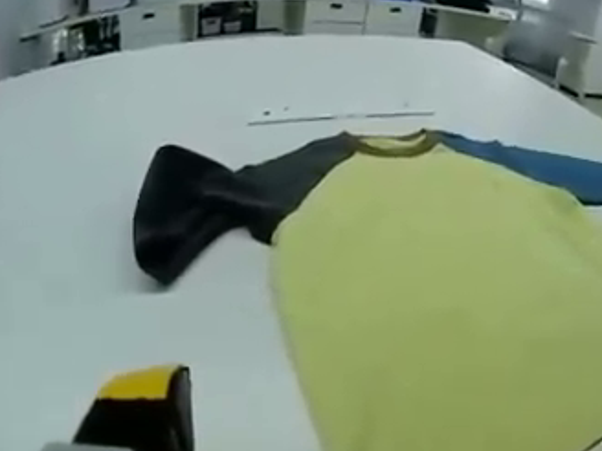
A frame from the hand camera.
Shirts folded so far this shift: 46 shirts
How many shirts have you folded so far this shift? I have folded 46 shirts so far this shift.
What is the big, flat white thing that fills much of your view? A white table top.
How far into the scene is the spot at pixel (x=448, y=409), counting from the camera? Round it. roughly 8 in
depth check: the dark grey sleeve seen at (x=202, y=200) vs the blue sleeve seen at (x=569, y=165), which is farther the blue sleeve
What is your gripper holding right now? Nothing that I can see.
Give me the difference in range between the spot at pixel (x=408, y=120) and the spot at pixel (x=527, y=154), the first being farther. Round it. roughly 3 in
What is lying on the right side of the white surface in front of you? It is a long-sleeved shirt laid out on the table.
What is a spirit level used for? A spirit level is used to check whether a surface is perfectly horizontal or vertical.
